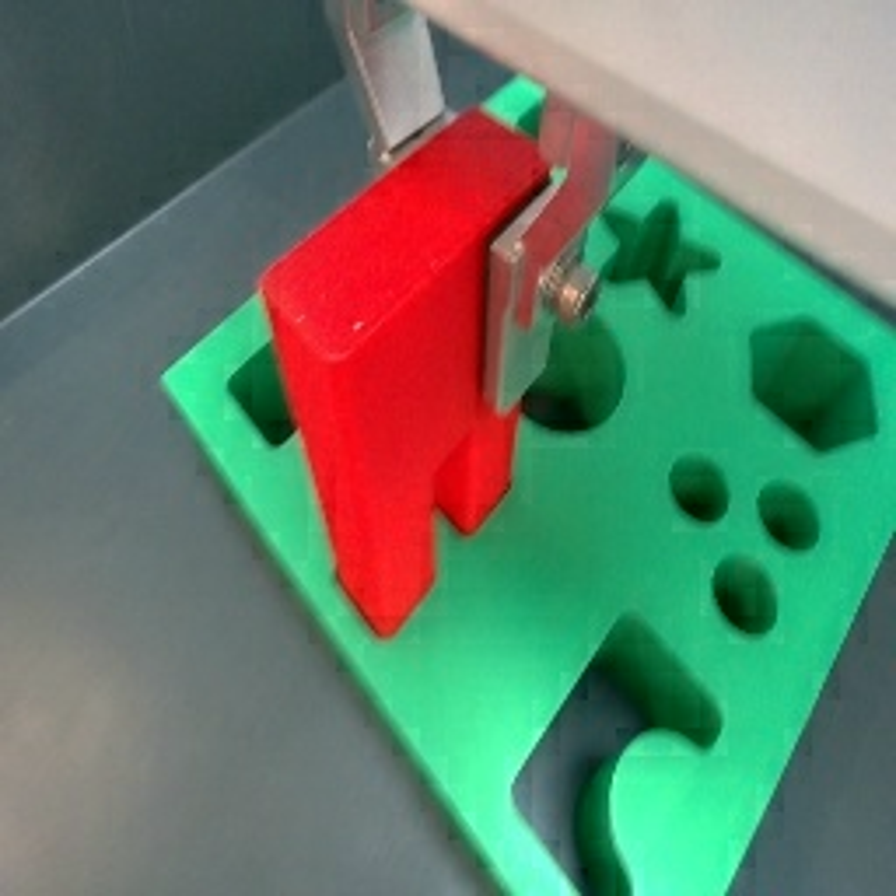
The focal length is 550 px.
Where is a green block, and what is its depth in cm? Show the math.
Position in the image: (701, 505)
Endpoints: (361, 682), (879, 323)
Size in the image = √((879 − 361)² + (682 − 323)²) = 630 px
Physical size ≈ 23.9 cm
Distance from the camera = focal length × physical size ÷ size in the image = 550 × 23.9 ÷ 630 = 20.9 cm
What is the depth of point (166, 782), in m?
0.203
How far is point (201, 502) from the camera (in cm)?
24.9
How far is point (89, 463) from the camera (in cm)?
25.7
